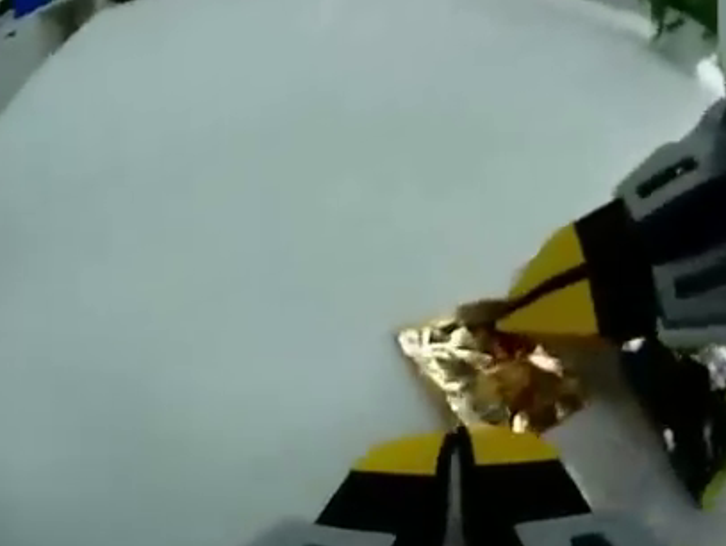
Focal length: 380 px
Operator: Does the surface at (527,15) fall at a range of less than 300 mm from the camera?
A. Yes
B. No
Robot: B.
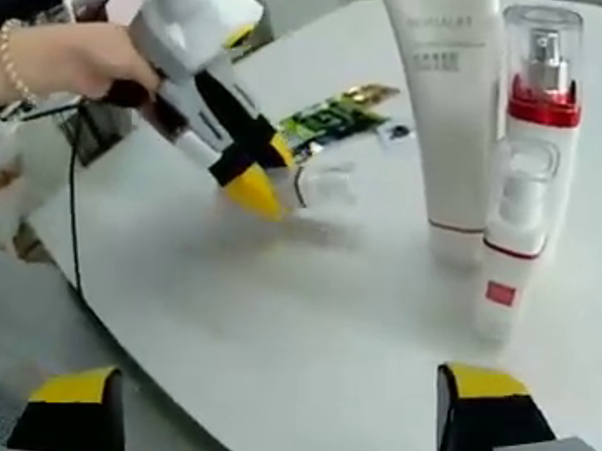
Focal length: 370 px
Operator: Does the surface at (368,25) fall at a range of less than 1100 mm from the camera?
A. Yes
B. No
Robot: A.
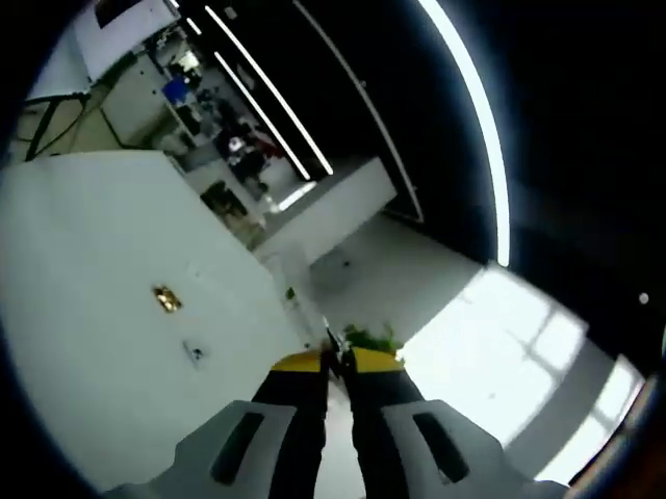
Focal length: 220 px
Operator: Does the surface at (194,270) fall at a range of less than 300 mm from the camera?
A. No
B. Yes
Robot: A.
